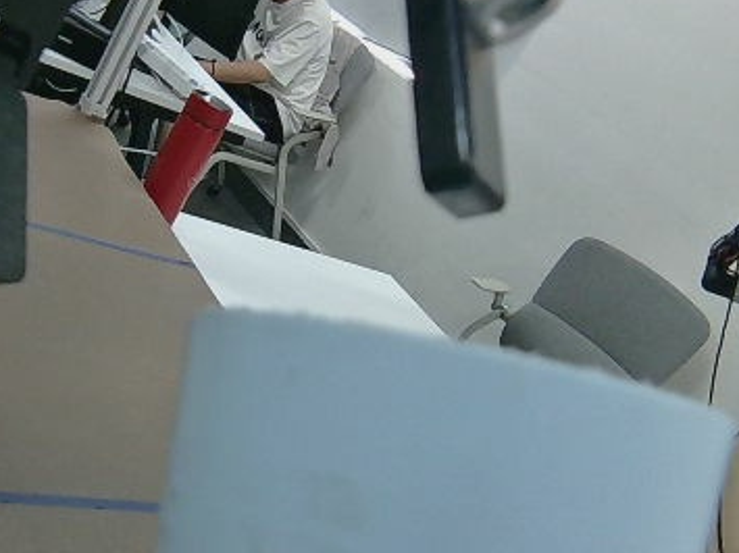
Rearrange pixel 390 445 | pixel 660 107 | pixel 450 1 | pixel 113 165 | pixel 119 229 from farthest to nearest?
pixel 660 107, pixel 113 165, pixel 119 229, pixel 450 1, pixel 390 445

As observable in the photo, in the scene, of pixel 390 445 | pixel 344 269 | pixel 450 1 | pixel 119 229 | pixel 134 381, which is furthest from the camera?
pixel 344 269

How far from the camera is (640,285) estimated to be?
8.919 ft

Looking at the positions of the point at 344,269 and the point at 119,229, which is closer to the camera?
the point at 119,229

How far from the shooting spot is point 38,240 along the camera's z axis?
94.0 cm

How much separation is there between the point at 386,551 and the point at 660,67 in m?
3.047

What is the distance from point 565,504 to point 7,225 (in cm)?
17.9

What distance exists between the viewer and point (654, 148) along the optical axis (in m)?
2.929

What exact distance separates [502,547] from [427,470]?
0.039 ft

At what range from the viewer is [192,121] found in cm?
128.8

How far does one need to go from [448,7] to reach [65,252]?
0.838m

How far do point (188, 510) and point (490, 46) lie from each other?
0.114 meters

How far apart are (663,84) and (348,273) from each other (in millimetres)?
1625

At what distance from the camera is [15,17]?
9.72 inches

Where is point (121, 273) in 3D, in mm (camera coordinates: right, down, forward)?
(-257, -3, 978)

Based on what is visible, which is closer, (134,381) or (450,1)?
(450,1)

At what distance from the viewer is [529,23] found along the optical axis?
189 mm

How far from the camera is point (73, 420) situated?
0.716 meters

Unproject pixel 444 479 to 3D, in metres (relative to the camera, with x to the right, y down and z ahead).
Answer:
(0.008, 0.022, 0.103)

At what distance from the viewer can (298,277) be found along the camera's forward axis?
5.060 ft

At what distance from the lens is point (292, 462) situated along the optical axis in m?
0.105

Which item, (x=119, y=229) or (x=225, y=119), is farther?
(x=225, y=119)

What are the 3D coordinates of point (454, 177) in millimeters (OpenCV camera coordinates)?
(15, -18, 175)
